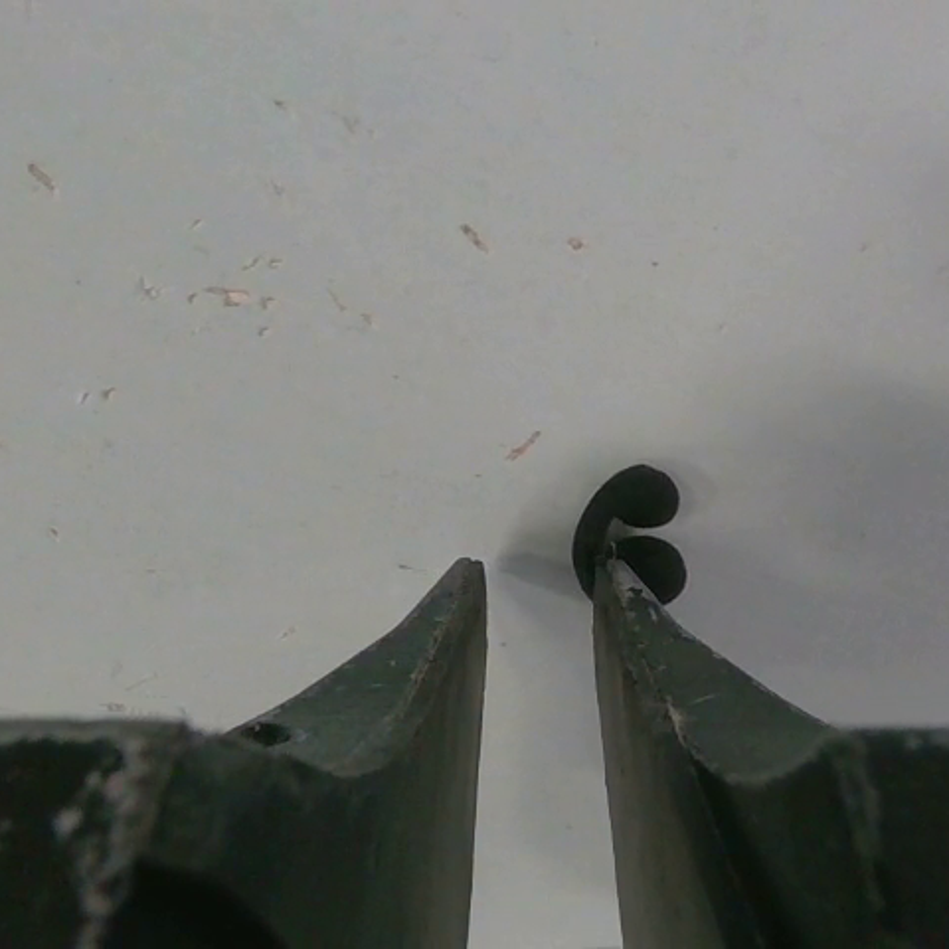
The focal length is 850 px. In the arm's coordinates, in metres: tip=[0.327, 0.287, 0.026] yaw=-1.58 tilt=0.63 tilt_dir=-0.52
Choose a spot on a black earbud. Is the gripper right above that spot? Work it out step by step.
Black earbud: at (635, 499)
Where the gripper would land: (516, 548)
Gap right in the picture ~ 0.024 m
Gap up in the picture ~ 0.008 m
Picture right, in the arm's axes = (cos(yaw), sin(yaw)) = (cos(-1.58), sin(-1.58)) = (-0.009, -1.000)
Picture up, in the arm's axes = (-sin(yaw), cos(yaw)) = (1.000, -0.009)
Move = gap right * picture right + gap up * picture up = 0.024 * (-0.009, -1.000) + 0.008 * (1.000, -0.009) = (0.008, -0.024) m
New position = tip + move = (0.327, 0.287) + (0.008, -0.024) = (0.335, 0.263) m
Distance to move = sqrt(0.008**2 + (-0.024)**2) = 0.025 m
Lined up (within 0.02 m)? 0.025 >= 0.02, so no
